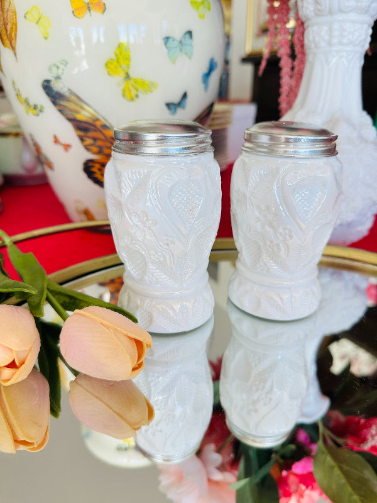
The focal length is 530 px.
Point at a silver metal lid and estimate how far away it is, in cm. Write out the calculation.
Location: (163, 138)
Edges: (114, 136), (210, 138)
Size in pixels = √((210 - 114)² + (138 - 136)²) = 96 px
Actual size ≈ 4.3 cm
Depth = focal length · actual size / size in pixels = 530 · 4.3 / 96 = 23.7 cm
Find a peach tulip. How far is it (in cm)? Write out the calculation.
Location: (103, 344)
Edges: (61, 330), (144, 357)
Size in pixels = √((144 - 61)² + (357 - 330)²) = 87 px
Actual size ≈ 3.4 cm
Depth = focal length · actual size / size in pixels = 530 · 3.4 / 87 = 20.7 cm
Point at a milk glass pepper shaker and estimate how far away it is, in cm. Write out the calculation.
Location: (163, 221)
Edges: (159, 122), (169, 332)
Size in pixels = √((169 - 159)² + (332 - 122)²) = 210 px
Actual size ≈ 10.0 cm
Depth = focal length · actual size / size in pixels = 530 · 10.0 / 210 = 25.2 cm
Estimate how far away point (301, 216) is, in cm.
25.8
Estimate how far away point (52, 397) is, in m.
0.23
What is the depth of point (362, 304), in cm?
30.1
